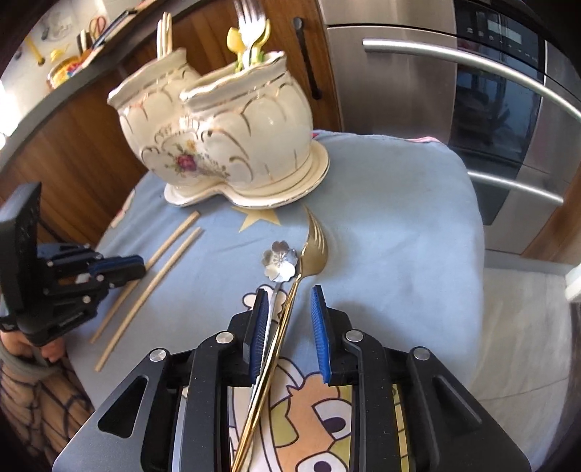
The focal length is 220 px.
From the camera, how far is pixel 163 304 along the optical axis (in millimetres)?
163

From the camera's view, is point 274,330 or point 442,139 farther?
point 442,139

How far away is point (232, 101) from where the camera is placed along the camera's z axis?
0.358 feet

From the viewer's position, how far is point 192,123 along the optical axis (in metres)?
0.127

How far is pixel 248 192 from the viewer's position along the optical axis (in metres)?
0.172

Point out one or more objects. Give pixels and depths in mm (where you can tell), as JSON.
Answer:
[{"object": "steel oven", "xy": [490, 109]}, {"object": "silver flower-headed spoon", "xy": [279, 260], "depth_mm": 155}, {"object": "gold fork", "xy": [312, 247], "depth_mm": 151}]

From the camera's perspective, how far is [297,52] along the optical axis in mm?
261

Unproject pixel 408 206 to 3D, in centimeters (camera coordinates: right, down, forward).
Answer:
(9.3, -2.7, 15.9)

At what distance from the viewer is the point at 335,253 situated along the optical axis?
0.153 meters

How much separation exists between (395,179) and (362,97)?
0.726ft

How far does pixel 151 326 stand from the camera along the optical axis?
0.152 m

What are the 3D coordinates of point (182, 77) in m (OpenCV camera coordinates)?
(-0.086, -0.129, 0.128)

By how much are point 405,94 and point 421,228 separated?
270 millimetres

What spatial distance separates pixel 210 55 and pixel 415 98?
0.367 meters

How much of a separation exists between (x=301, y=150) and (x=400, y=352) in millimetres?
140

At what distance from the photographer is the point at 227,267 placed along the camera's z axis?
0.169 metres

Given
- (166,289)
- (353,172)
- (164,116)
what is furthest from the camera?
(353,172)

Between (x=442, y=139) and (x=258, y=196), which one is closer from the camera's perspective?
(x=258, y=196)
